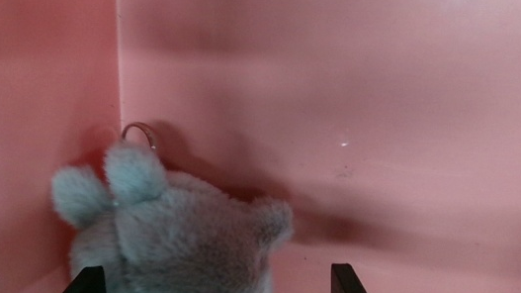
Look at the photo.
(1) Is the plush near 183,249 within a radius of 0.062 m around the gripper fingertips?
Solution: Yep.
